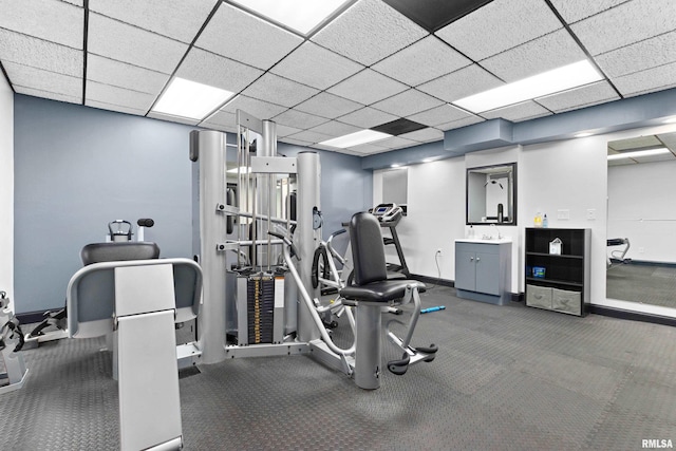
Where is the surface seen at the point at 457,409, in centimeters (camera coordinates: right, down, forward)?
(79, 120, 208)

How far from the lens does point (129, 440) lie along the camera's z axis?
49.8 inches

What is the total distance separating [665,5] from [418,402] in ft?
10.3

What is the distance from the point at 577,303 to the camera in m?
4.17

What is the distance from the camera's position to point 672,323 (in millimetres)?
3721

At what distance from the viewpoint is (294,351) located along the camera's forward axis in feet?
9.55

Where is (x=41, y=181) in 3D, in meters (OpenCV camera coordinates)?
(-3.59, -0.54, 3.83)

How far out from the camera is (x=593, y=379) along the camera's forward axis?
247cm

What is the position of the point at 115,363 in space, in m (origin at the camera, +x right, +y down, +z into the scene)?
(-1.67, 1.04, 2.38)

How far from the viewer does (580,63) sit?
2977mm

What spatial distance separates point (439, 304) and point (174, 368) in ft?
13.5

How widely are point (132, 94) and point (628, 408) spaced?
5.33 metres

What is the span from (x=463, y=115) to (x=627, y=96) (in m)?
1.79

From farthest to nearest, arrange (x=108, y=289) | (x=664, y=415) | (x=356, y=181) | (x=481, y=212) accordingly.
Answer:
(x=356, y=181) > (x=481, y=212) > (x=664, y=415) > (x=108, y=289)

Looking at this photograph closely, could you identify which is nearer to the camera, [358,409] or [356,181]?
[358,409]

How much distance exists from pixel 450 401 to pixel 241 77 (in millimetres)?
3406

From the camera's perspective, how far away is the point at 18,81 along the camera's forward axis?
3355 mm

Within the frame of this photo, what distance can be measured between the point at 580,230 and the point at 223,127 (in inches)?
213

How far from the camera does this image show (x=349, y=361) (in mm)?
2625

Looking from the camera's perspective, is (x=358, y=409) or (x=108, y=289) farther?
(x=358, y=409)

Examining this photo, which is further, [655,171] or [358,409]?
[655,171]

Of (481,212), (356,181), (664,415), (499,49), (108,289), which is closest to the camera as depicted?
(108,289)

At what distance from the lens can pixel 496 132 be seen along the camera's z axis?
4551mm
